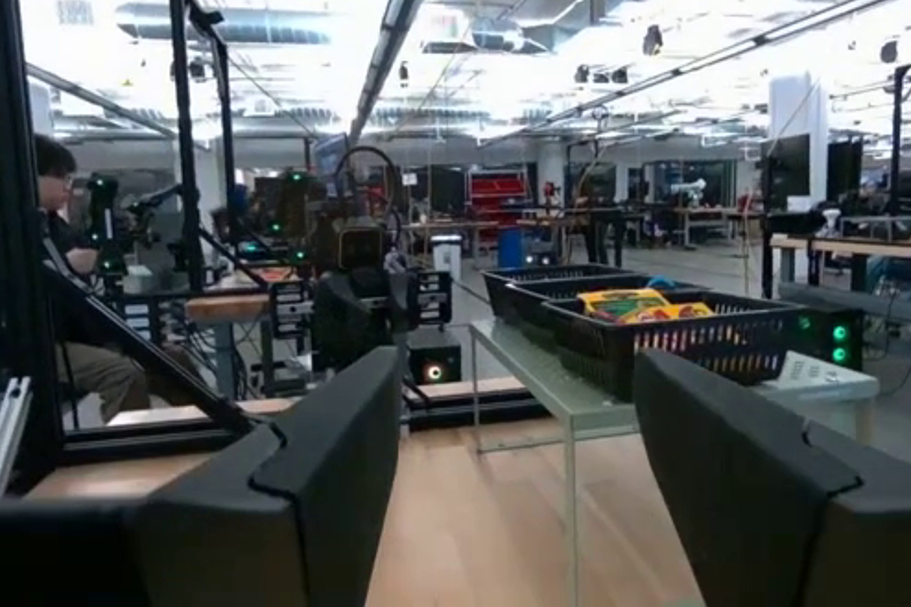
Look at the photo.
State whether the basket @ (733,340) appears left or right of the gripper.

right

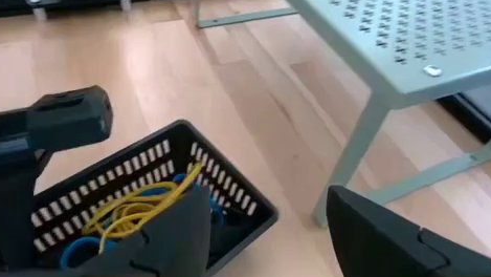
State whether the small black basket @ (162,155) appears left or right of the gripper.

left

